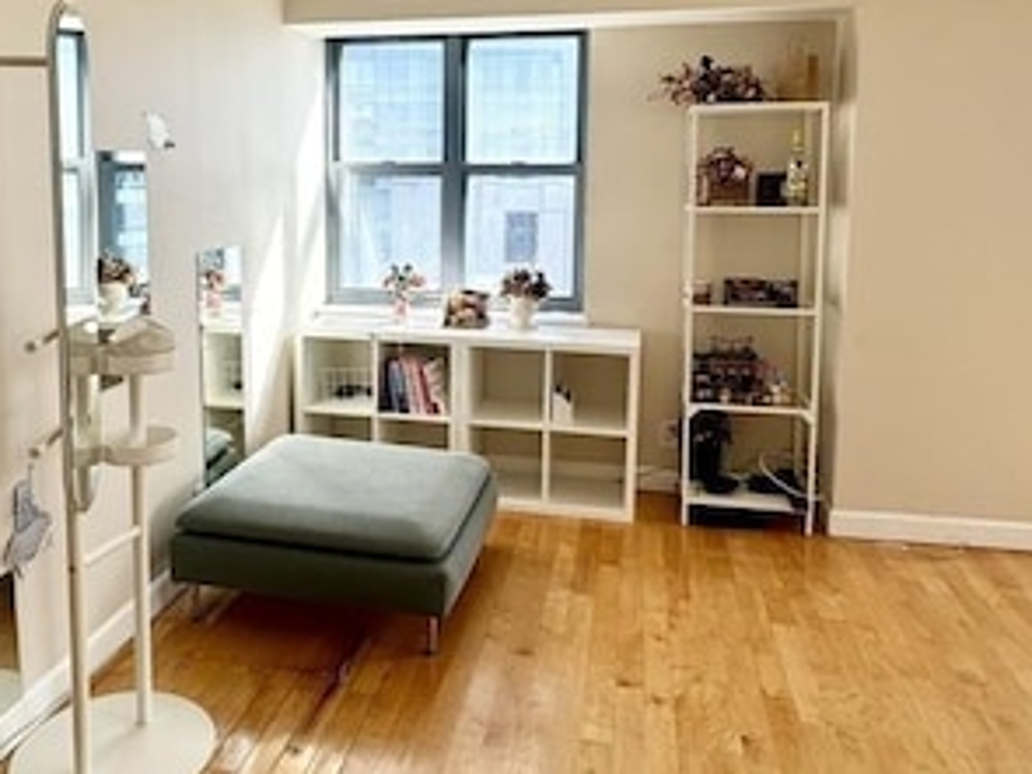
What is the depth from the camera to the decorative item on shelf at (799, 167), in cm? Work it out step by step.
Edge pixels: (800, 126), (795, 208)
Real span across the view ≈ 34.4 cm
Apparent span = √((800 - 795)² + (208 - 126)²) = 82 px
Focal length ≈ 920 px
Depth = focal length · real span / apparent span = 920 · 34.4 / 82 = 386.0 cm
